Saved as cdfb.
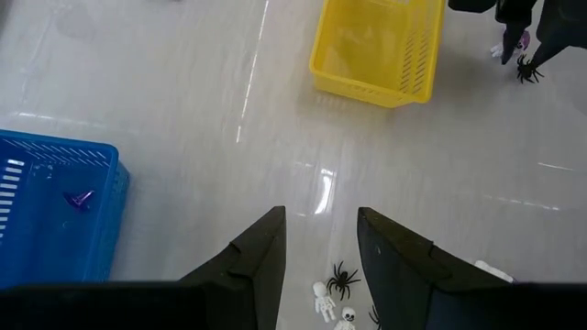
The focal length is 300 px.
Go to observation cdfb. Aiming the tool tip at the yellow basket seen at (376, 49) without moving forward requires 0.078 meters right and 0.067 meters up.
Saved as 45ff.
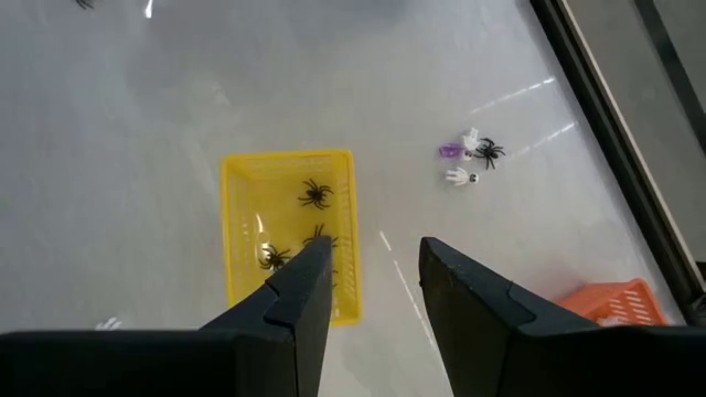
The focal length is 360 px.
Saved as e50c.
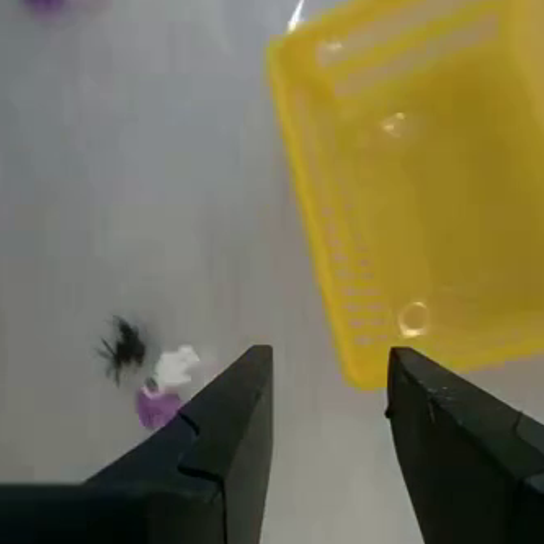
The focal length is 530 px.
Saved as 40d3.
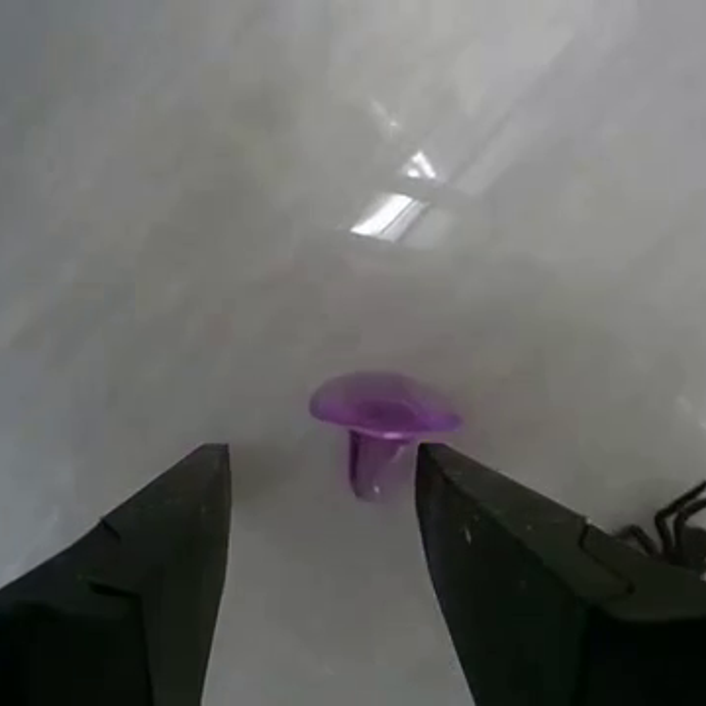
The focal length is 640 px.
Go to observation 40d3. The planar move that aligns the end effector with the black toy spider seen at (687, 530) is 0.068 meters right and 0.014 meters down.
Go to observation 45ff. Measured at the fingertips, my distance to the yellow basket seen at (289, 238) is 0.258 meters.
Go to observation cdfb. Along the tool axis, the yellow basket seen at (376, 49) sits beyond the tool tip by 0.257 meters.
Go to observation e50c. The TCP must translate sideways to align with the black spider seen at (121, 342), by 0.111 meters left.
